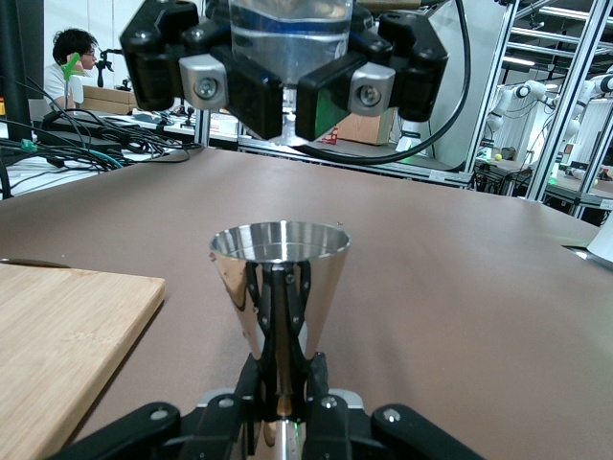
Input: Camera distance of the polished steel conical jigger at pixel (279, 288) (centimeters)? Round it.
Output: 11 centimeters
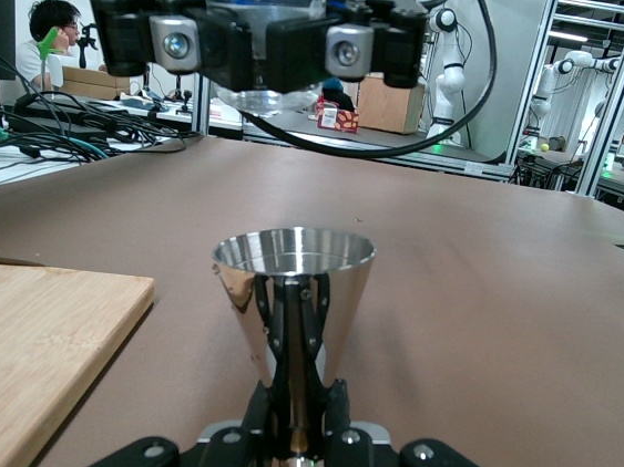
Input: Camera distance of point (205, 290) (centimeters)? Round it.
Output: 36 centimeters
